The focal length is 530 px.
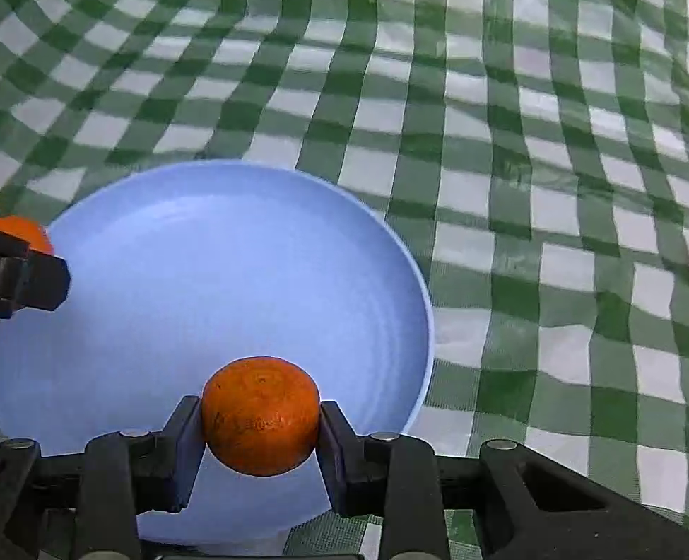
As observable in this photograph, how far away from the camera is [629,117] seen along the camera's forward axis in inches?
15.24

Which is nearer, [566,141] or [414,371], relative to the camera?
[414,371]

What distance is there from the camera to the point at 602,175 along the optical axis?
13.47 inches

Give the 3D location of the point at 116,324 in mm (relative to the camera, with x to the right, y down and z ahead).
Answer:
(-108, 21, 233)

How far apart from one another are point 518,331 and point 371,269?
81 mm

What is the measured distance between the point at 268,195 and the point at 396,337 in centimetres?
10.8

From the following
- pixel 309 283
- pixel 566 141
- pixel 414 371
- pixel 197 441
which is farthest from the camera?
pixel 566 141

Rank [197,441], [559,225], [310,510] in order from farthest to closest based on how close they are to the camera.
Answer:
[559,225] → [310,510] → [197,441]

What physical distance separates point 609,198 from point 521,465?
297 mm

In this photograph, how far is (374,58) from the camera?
403 millimetres

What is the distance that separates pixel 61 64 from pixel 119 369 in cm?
28.3

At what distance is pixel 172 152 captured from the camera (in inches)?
12.63

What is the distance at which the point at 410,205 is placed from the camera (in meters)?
0.31

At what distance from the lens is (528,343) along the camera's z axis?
0.825 feet

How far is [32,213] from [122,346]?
0.389ft

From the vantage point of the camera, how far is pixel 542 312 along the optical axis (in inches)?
10.41

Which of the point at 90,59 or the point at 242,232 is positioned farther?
the point at 90,59

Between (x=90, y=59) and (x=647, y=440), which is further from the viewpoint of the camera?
(x=90, y=59)

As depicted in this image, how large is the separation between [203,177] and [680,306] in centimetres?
29.4

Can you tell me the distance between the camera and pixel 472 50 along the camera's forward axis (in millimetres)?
418

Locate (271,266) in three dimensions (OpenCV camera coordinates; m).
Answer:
(-0.036, -0.007, 0.263)

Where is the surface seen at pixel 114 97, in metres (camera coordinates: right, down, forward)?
(-0.168, -0.138, 0.352)

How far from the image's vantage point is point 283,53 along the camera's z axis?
0.40 meters
